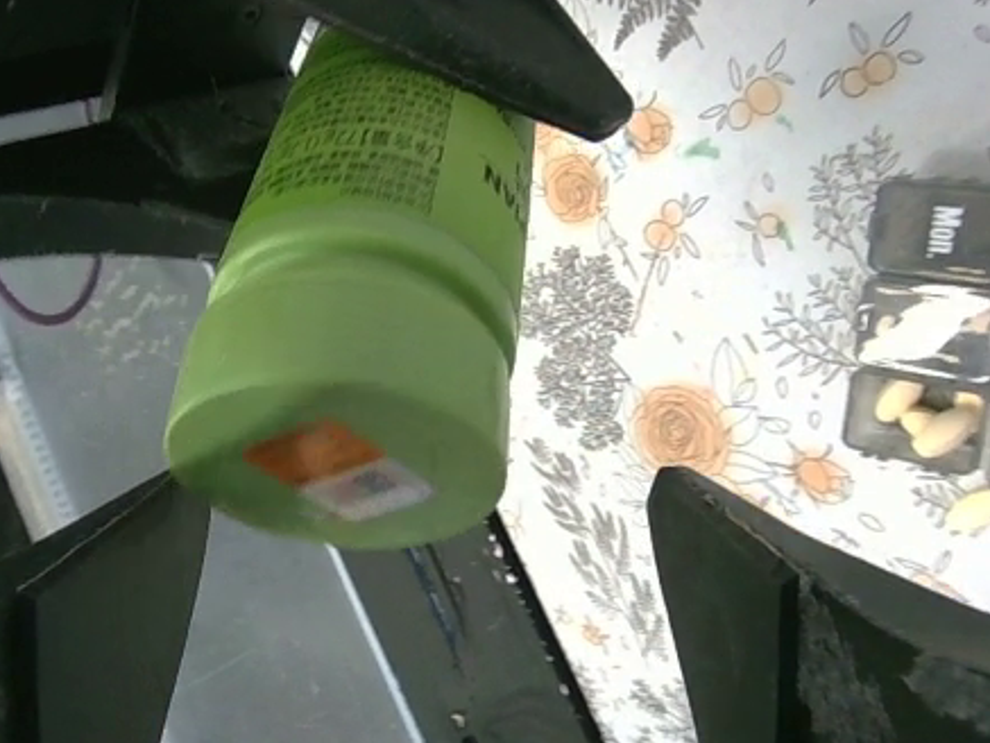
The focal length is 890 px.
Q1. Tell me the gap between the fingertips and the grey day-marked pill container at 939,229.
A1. approx. 187 mm

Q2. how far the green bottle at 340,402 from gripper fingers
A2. approx. 39 mm

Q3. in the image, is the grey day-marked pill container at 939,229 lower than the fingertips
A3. no

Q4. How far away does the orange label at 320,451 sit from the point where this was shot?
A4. approx. 123 mm

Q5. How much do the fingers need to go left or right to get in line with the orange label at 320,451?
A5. left: 14 mm

